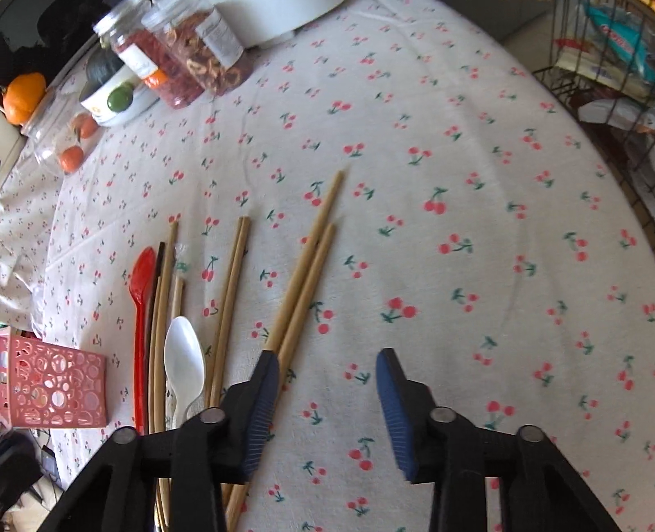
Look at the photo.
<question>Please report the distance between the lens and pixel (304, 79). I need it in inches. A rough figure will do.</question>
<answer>Approximately 9in.</answer>
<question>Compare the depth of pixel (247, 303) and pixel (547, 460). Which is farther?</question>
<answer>Pixel (247, 303).</answer>
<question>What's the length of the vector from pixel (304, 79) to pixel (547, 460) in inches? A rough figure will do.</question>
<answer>Approximately 11in.</answer>
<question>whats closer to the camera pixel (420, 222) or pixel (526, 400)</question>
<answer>Pixel (526, 400).</answer>
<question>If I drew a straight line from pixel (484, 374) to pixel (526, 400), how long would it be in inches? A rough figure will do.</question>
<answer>Approximately 1in.</answer>
